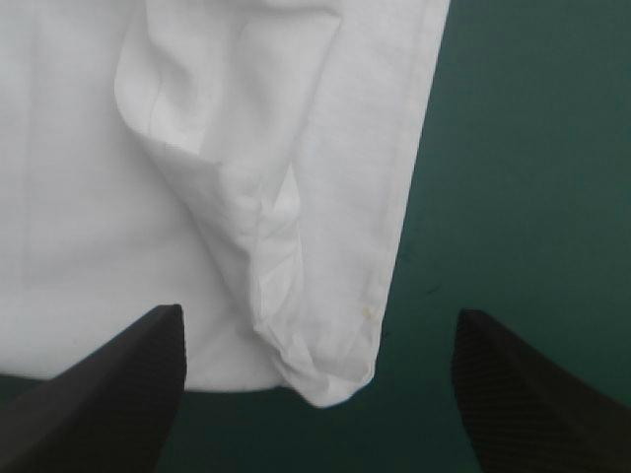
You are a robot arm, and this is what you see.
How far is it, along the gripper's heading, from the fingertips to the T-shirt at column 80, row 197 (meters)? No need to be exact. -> Close to 0.09 m.
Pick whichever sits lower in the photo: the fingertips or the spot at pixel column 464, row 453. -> In the photo, the spot at pixel column 464, row 453 appears lower than the fingertips.
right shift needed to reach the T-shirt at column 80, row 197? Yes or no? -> No.
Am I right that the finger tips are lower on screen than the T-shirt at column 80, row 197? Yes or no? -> Yes.
